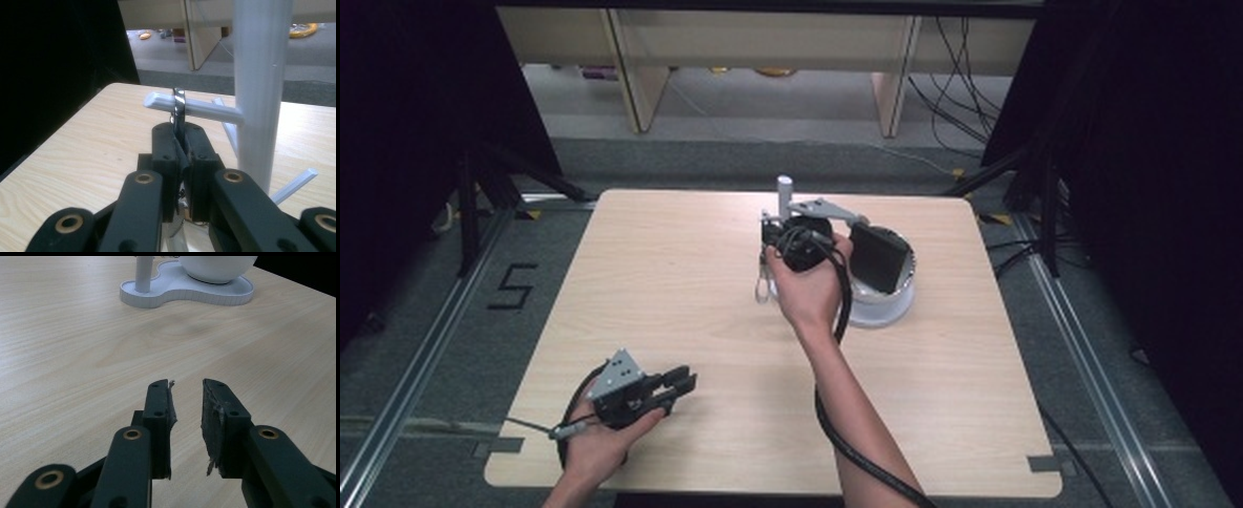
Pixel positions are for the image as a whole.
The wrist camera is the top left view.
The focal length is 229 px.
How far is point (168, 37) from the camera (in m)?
2.46
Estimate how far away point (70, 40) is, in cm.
104.3
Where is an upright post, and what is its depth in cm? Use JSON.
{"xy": [259, 79], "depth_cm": 9.7}
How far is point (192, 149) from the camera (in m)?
0.08
